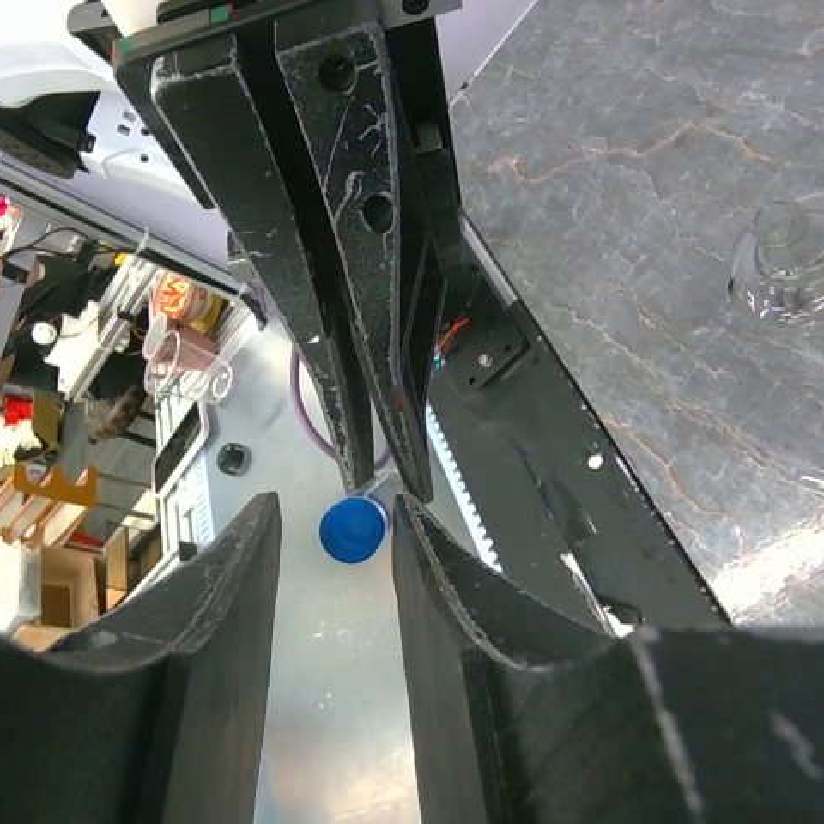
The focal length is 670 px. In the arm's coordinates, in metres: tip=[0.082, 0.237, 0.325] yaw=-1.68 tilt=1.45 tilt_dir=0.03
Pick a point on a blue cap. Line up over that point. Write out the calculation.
Blue cap: at (352, 529)
Spot straight below the gripper: (818, 656)
Offset right in the picture ≈ 0.009 m (as if seen from straight overhead; perspective puts the point's pixel left of the landing spot)
Offset up in the picture ≈ -0.009 m (as if seen from straight overhead; perspective puts the point's pixel above the landing spot)
Picture right, in the arm's axes = (cos(yaw), sin(yaw)) = (cos(-1.68), sin(-1.68)) = (-0.109, -0.994)
Picture up, in the arm's axes = (-sin(yaw), cos(yaw)) = (0.994, -0.109)
Move = offset right * picture right + offset up * picture up = 0.009 * (-0.109, -0.994) + (-0.009) * (0.994, -0.109) = (-0.010, -0.008) m
Goal = tip + move = (0.082, 0.237) + (-0.010, -0.008) = (0.072, 0.229) m
Distance to move = sqrt((-0.010)^2 + (-0.008)^2) = 0.013 m
Already lined up (within 0.02 m)? 0.013 < 0.02, so yes
